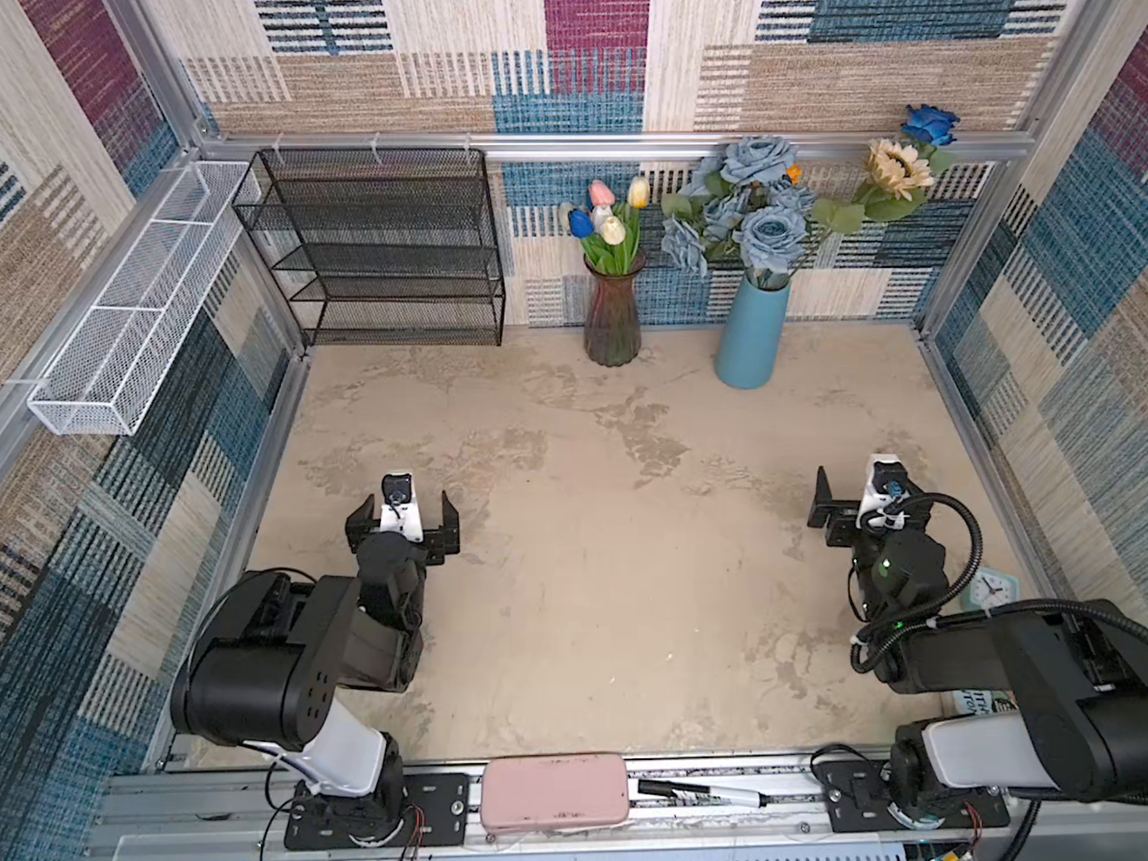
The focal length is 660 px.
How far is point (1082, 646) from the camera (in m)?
0.514
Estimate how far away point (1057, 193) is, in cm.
94.4
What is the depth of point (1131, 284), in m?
0.811
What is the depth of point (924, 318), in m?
1.269
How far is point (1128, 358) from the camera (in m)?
0.823
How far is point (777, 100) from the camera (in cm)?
95.0
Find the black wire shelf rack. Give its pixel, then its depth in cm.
(402, 244), 113.1 cm
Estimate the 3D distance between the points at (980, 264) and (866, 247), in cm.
19.1
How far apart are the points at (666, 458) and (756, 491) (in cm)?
14.7
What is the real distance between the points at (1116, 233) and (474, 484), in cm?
93.7
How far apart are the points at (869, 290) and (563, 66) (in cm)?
70.4
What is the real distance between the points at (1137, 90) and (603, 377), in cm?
81.6
